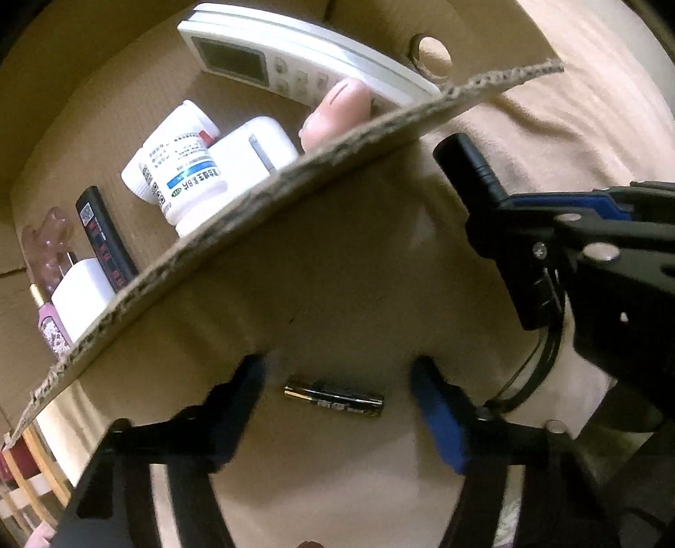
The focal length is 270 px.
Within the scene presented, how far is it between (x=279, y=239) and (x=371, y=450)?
0.103 meters

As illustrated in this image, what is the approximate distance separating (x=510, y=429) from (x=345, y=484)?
3.27 inches

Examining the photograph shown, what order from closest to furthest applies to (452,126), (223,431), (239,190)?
(223,431) < (239,190) < (452,126)

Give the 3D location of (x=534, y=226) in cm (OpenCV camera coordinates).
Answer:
(6.0, -1.5, 6.6)

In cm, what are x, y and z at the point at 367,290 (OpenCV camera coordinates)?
(1.2, 0.7, 11.0)

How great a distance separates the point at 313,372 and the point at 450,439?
6.2 cm

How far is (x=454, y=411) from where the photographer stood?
7.2cm

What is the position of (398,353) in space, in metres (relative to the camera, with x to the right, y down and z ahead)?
(0.025, 0.033, 0.107)

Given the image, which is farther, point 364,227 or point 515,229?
point 364,227

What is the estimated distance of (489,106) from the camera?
0.120 m

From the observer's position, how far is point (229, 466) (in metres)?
0.102

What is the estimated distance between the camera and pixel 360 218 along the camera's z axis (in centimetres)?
11.4

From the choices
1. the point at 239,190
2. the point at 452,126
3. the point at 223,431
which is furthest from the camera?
the point at 452,126

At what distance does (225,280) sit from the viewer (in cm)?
11.2

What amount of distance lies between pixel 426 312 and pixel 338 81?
0.101 m

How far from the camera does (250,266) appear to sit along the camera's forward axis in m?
0.112

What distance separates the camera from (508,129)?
0.118 m

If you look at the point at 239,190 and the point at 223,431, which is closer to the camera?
the point at 223,431

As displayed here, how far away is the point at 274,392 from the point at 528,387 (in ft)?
0.402

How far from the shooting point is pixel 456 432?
6.3cm

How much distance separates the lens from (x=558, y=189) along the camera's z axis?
114 mm

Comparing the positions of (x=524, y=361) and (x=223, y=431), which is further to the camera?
(x=524, y=361)

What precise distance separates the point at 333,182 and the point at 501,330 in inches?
4.04
